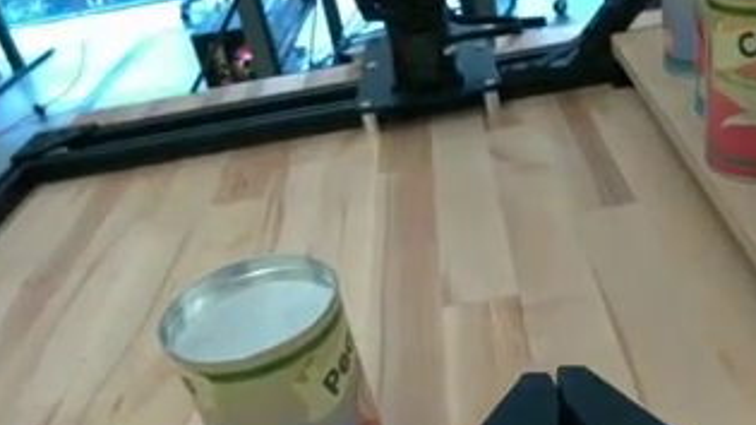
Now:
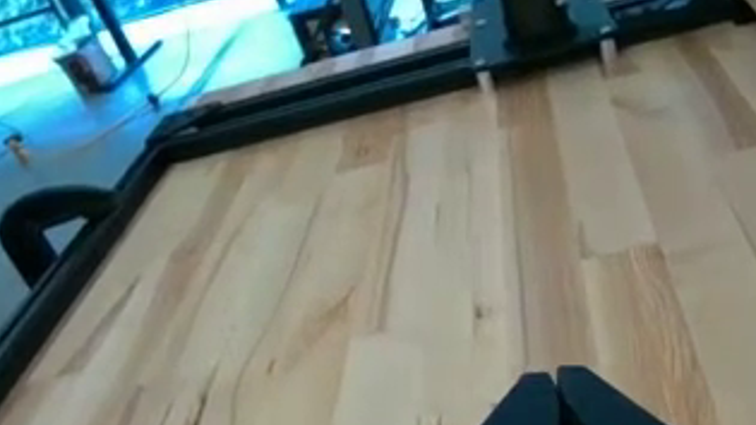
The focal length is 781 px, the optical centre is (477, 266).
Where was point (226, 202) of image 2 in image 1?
[91, 229]
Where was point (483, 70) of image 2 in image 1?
[369, 112]
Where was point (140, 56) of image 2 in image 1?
[29, 64]
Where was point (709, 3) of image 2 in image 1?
[589, 65]
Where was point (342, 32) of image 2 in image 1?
[244, 57]
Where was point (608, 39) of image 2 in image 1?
[492, 91]
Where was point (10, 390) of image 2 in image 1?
out of view
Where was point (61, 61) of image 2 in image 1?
out of view
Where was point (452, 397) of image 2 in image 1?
out of view
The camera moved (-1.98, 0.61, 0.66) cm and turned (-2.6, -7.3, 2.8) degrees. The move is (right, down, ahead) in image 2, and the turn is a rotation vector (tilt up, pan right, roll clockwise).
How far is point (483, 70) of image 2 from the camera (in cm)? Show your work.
Match in image 1: (369, 112)
Lens distortion: small
Corrected for the turn = (369, 112) rotated by (2.6, 7.3, -2.8) degrees = (460, 80)
Disparity in x = 460 - 483 = -23 px
Pixels from centre = 460 - 477 = -17 px
Depth = (focal length × move right - pixels from centre × move ahead) / disparity = (781 × (-1.98) - (-17) × 0.66) / (-23) = (-1546.38 - (-11.22)) / (-23) = -1535.16 / (-23) = 66.7 cm
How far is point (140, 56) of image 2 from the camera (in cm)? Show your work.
Match in image 1: (29, 64)
Lens distortion: small
Corrected for the turn = (29, 64) rotated by (2.6, 7.3, -2.8) degrees = (139, 58)
Disparity in y = 58 - 56 = 2 px, too small to triangulate
Depth by eye ≈ 397.9 cm
